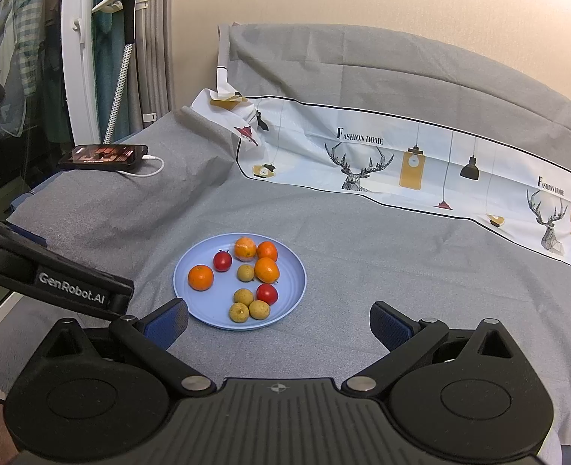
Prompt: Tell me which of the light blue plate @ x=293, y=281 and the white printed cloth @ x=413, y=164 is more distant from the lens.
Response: The white printed cloth sits farther back.

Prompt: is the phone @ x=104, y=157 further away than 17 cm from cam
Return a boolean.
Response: true

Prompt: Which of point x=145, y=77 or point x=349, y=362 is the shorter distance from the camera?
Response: The nearer one is point x=349, y=362.

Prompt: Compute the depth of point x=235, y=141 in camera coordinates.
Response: About 60.2 cm.

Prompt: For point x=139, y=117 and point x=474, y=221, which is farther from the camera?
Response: My answer is point x=139, y=117.

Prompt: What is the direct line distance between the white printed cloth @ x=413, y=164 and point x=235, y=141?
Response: approx 45.8 cm

